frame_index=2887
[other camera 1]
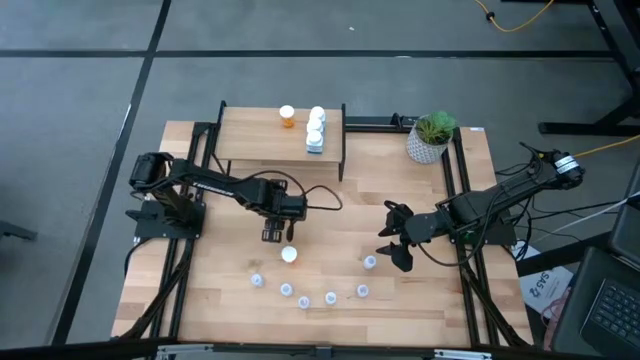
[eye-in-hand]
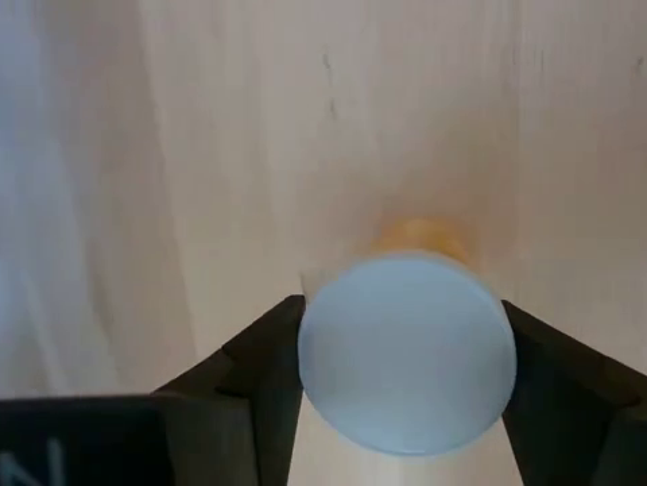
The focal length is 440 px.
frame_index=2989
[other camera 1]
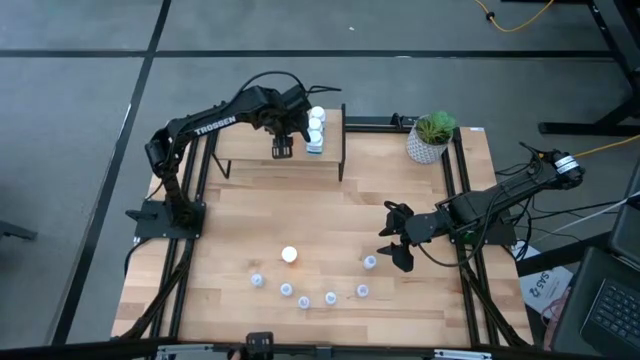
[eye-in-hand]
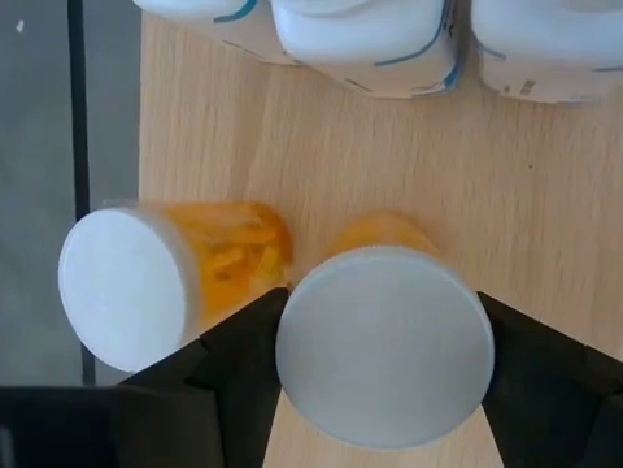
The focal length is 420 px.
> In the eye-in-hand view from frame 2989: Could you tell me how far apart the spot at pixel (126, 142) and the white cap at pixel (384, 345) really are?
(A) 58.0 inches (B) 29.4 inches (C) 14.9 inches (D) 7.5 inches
(A) 58.0 inches
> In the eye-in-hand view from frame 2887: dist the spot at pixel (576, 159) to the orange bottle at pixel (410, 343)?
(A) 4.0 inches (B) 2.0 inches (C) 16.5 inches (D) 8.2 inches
(A) 4.0 inches
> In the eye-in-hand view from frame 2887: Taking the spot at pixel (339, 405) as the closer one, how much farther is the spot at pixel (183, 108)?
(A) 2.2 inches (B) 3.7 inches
(B) 3.7 inches
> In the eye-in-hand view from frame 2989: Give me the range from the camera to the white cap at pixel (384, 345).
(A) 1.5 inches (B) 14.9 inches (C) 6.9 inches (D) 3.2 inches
(D) 3.2 inches
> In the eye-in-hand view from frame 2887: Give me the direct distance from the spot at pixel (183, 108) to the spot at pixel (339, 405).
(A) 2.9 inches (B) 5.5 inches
(B) 5.5 inches
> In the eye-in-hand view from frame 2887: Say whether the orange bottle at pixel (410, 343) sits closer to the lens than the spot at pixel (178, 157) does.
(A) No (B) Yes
(B) Yes
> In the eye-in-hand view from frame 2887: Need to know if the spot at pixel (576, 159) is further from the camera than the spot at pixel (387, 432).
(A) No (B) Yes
(B) Yes
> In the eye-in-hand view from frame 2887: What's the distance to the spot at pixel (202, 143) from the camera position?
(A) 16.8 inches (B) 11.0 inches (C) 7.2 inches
(C) 7.2 inches
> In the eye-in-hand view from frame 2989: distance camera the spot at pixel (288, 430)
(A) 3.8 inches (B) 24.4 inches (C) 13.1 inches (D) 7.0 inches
(D) 7.0 inches
